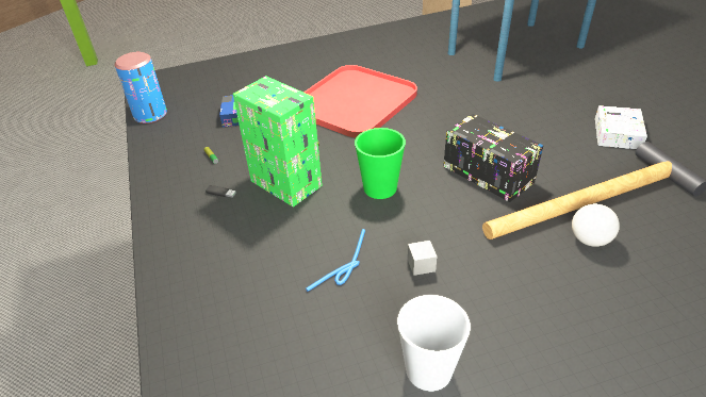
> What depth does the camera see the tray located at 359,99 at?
106.9 cm
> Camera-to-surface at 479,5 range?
138.0 cm
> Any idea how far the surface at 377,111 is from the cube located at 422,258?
40.4 cm
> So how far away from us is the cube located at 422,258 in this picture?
71.4 cm
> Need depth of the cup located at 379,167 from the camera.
79.9 cm
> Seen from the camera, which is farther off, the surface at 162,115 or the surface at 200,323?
The surface at 162,115
